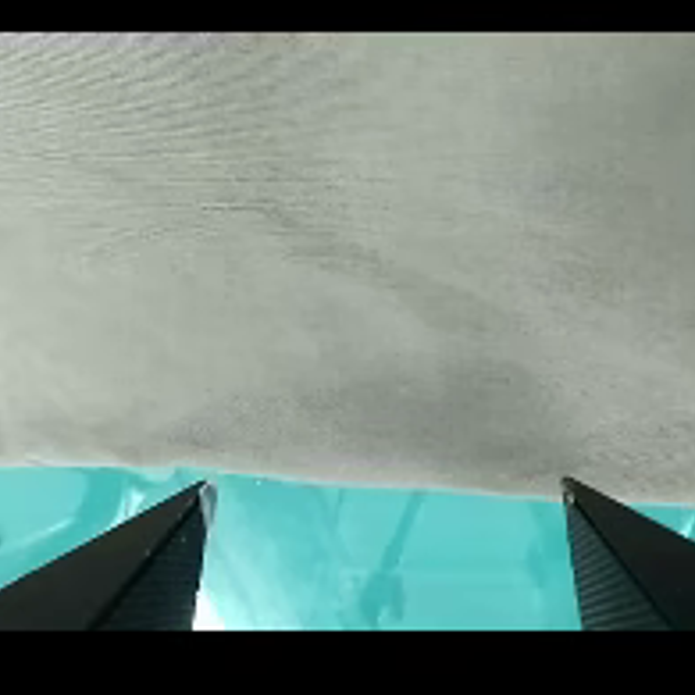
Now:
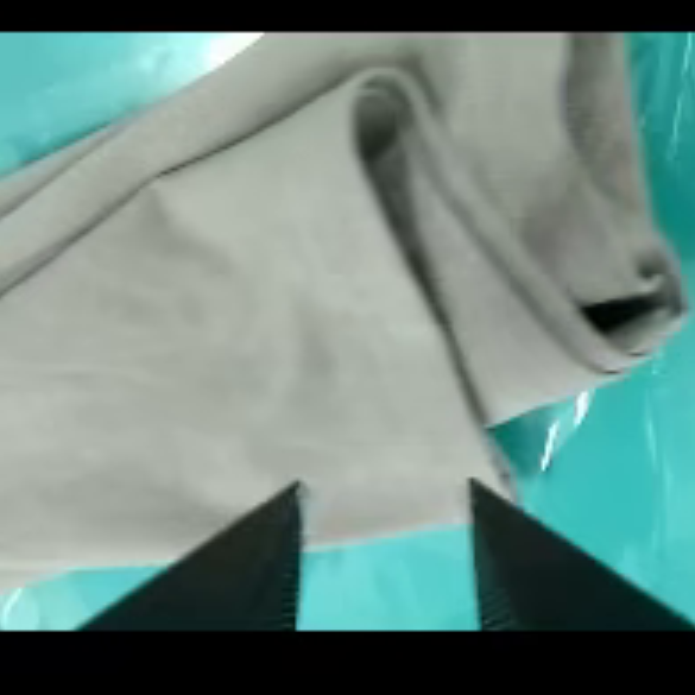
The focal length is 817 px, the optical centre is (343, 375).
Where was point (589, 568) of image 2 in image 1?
on the gripper
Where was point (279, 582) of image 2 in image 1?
on the gripper
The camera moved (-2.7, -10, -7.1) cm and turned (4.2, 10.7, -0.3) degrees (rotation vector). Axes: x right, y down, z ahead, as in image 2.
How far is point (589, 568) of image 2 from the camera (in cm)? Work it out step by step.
Same point in image 1: it moves with the camera, so can't triangulate
Depth ~ 12.0 cm
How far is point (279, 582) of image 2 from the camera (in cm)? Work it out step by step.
Same point in image 1: it moves with the camera, so can't triangulate
Depth ~ 14.0 cm
